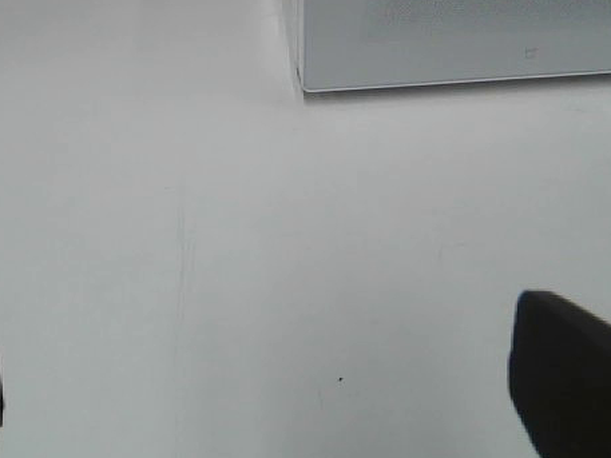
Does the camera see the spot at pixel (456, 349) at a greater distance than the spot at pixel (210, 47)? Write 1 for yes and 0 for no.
0
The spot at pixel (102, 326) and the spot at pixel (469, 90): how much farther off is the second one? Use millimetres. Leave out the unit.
137
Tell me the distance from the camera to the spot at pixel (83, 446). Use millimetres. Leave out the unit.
364
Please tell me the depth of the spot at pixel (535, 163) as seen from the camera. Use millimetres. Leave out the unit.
496
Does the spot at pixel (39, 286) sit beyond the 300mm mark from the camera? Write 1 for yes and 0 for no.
1
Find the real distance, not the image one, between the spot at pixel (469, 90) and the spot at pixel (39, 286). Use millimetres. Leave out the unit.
364
